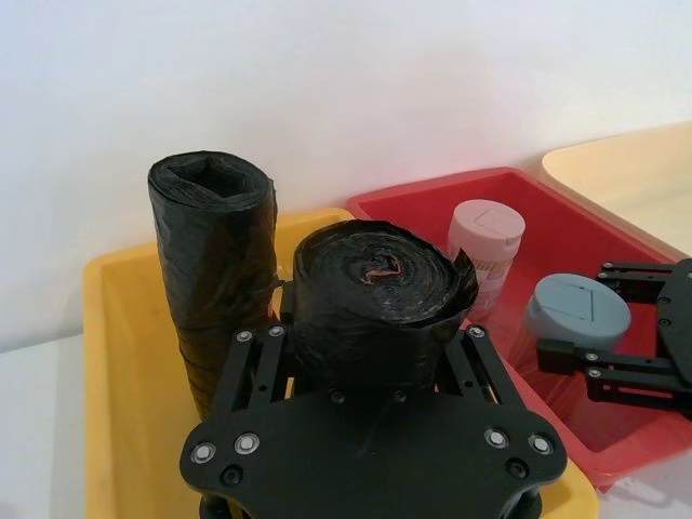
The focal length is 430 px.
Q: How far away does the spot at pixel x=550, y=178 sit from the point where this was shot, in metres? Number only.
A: 0.390
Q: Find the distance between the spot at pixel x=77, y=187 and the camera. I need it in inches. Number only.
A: 9.5
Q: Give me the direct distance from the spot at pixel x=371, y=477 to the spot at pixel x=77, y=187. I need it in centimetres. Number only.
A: 23.5
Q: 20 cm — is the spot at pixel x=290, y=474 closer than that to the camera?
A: yes
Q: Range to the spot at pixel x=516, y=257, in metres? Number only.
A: 0.412
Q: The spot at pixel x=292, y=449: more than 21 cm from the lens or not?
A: no
